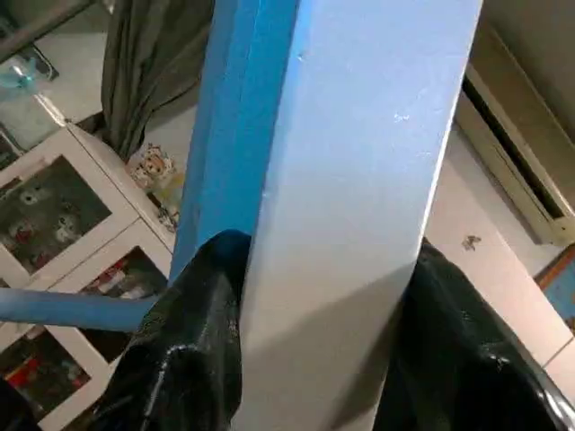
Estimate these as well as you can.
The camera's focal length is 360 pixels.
Input: So how far away from us is pixel 202,49 in this picture?
Output: around 1.26 meters
Input: How far does pixel 472,70 lie from the point of view of this shot?
Output: around 1.29 meters
Input: Tell me how far it is between pixel 472,70 and pixel 202,49.
Output: around 0.98 meters
